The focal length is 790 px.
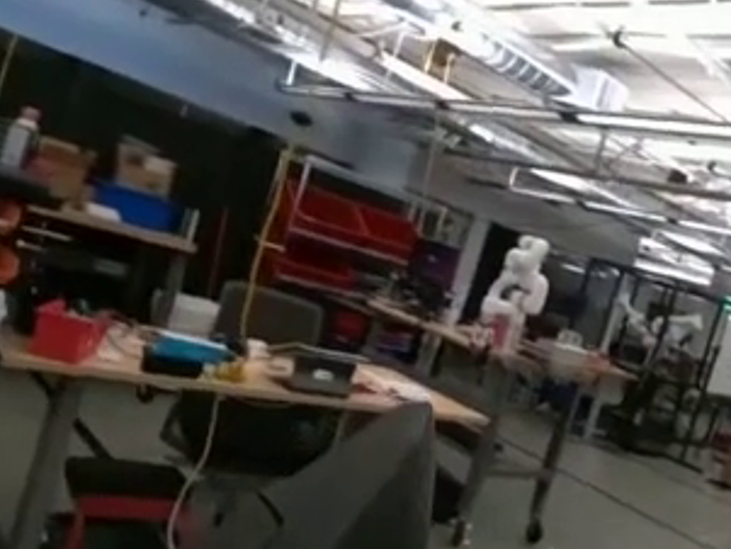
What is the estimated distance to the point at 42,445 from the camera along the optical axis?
272.4 centimetres

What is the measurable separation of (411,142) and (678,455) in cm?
312.9

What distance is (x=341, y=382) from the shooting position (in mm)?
2848

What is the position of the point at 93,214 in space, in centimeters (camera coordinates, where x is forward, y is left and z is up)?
(462.1, 143.9, 31.9)

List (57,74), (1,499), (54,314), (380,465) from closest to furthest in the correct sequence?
(380,465) → (54,314) → (1,499) → (57,74)

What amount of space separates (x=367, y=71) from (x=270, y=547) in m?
5.799

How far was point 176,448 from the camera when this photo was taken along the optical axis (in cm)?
310.3

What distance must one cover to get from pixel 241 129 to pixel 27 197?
3199 millimetres

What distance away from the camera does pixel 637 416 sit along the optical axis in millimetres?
5809

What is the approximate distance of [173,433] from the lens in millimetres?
3141

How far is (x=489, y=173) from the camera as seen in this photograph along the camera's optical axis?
19.692 feet

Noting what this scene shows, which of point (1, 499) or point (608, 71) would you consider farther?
point (608, 71)

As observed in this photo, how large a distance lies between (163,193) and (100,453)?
83.47 inches

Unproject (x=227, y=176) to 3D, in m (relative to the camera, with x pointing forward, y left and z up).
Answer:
(5.307, 0.851, 0.627)

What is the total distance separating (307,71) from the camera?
5.647 m

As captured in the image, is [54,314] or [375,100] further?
[375,100]

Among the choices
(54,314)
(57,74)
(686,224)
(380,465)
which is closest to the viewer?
(380,465)

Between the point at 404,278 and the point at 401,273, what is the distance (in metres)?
0.045

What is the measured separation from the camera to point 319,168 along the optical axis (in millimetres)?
5580

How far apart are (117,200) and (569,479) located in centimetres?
335.3

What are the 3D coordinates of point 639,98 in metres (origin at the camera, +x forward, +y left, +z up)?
(5.307, -1.929, 1.246)

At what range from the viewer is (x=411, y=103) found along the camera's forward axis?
570.9 centimetres

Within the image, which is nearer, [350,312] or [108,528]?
[108,528]
